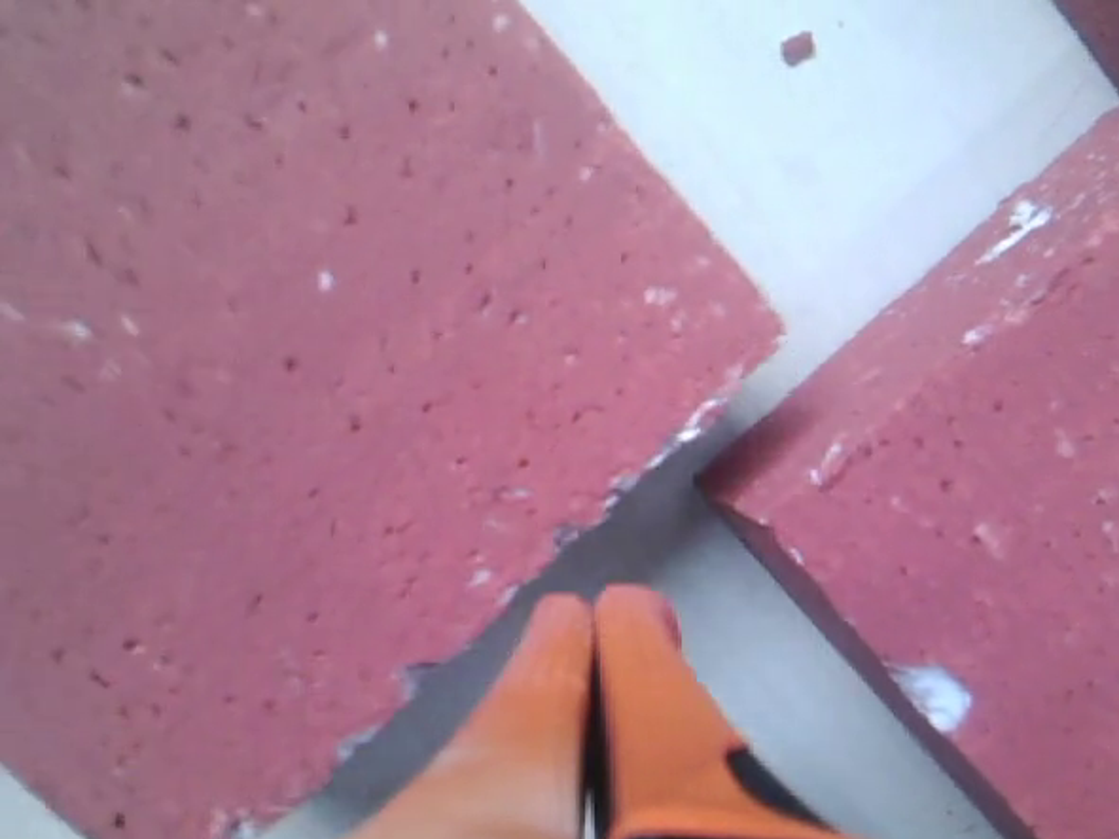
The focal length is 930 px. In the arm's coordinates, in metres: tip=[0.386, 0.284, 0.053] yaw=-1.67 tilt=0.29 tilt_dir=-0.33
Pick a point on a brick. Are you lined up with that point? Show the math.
Brick: pixel (360, 311)
Going straight down, the gripper lands at: (572, 553)
Gap right in the picture ≈ -0.032 m
Gap up in the picture ≈ 0.045 m
Picture right, in the arm's axes = (cos(yaw), sin(yaw)) = (cos(-1.67), sin(-1.67)) = (-0.099, -0.995)
Picture up, in the arm's axes = (-sin(yaw), cos(yaw)) = (0.995, -0.099)
Move = gap right × picture right + gap up × picture up = -0.032 × (-0.099, -0.995) + 0.045 × (0.995, -0.099) = (0.048, 0.027) m
New position = tip + move = (0.386, 0.284) + (0.048, 0.027) = (0.434, 0.311) m
Distance to move = √(0.048² + 0.027²) = 0.055 m
Lined up (within 0.02 m)? 0.055 ≥ 0.02, so no
